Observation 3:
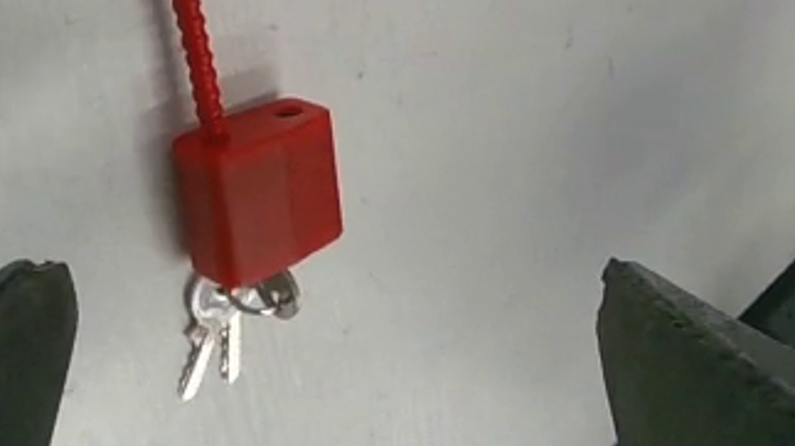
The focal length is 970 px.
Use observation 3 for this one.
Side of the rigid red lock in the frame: left.
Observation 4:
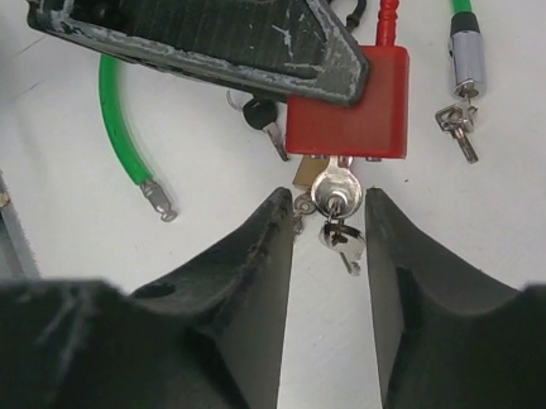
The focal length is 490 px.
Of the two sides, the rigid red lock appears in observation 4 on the right.
